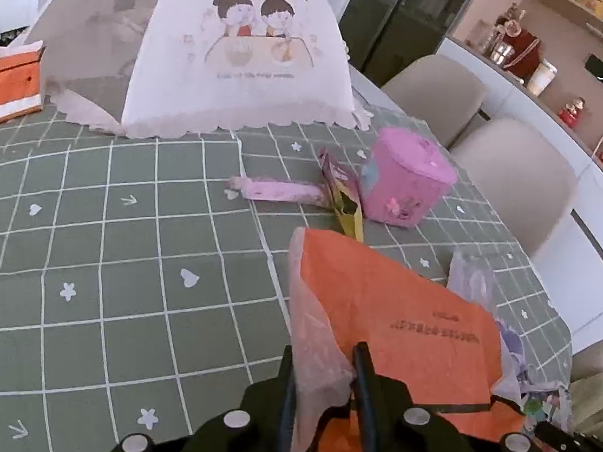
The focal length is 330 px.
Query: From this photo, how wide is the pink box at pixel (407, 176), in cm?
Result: 8.8 cm
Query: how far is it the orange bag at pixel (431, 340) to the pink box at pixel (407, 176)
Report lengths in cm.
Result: 21.4 cm
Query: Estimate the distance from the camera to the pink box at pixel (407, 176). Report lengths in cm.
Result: 30.9 cm
